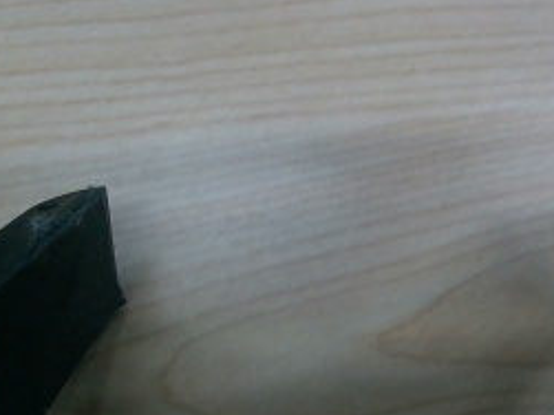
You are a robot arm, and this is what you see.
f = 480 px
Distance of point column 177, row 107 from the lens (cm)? 12.0 cm
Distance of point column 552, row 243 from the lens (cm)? 10.2 cm
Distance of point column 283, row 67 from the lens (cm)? 12.3 cm
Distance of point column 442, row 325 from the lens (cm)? 9.6 cm
